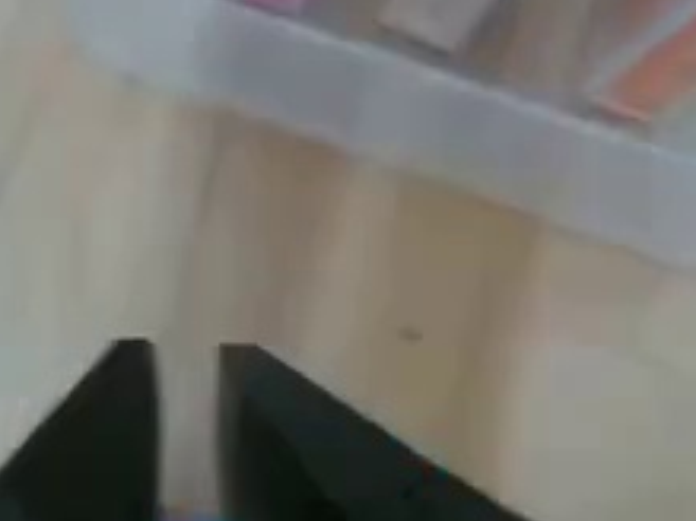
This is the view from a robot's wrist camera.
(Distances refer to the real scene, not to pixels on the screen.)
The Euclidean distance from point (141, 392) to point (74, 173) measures 0.157 m.
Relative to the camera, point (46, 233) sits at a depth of 0.233 m.
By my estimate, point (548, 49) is 0.270 m from the camera.
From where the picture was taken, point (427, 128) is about 0.257 m away.
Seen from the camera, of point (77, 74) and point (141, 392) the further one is point (77, 74).
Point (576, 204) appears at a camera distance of 0.264 m.
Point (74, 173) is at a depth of 0.237 m.
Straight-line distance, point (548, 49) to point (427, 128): 0.038 m.
